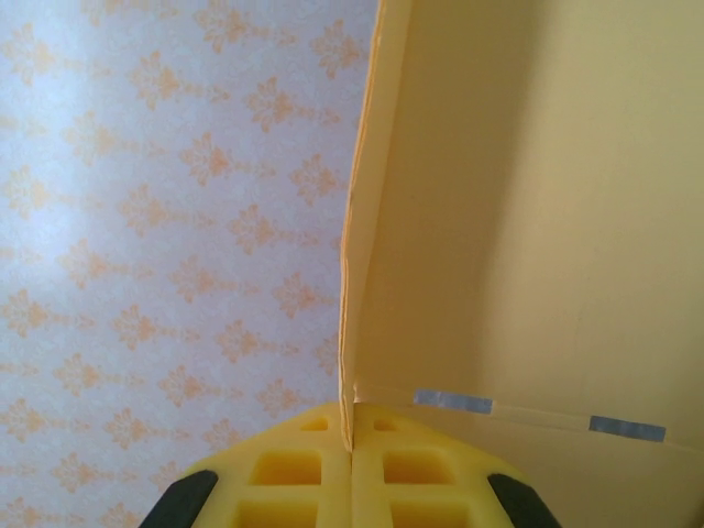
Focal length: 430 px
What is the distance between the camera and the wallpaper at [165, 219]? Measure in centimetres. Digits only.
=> 50.0
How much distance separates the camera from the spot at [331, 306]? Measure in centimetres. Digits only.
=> 54.4
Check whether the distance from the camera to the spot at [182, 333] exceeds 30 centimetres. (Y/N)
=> Y
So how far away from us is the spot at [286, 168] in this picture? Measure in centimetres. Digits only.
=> 49.9
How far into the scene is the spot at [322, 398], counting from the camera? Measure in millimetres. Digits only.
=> 573
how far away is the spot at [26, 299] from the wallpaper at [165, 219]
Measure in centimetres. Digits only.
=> 19.1
